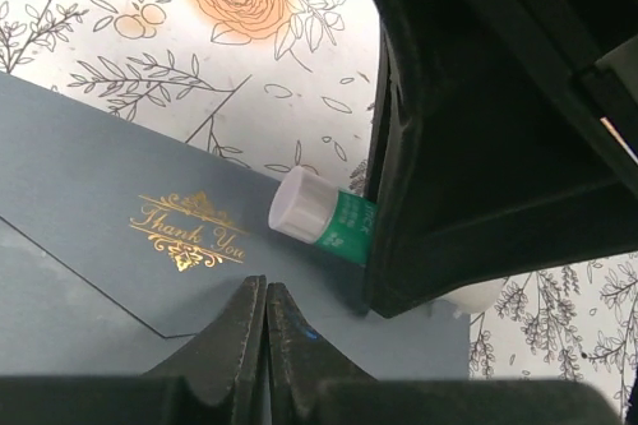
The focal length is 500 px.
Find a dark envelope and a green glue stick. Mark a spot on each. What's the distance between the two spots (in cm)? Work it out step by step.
Dark envelope: at (95, 204), depth ≈ 14.0 cm
Green glue stick: at (333, 220), depth ≈ 14.1 cm
Difference across the image ≈ 6.7 cm
Depth difference = 14.1 - 14.0 = 0.1 cm
Distance = √(difference across the image² + depth difference²) = √(6.7² + 0.1²) = 6.7 cm
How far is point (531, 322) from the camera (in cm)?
20.1
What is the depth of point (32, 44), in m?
0.148
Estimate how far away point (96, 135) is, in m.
0.146
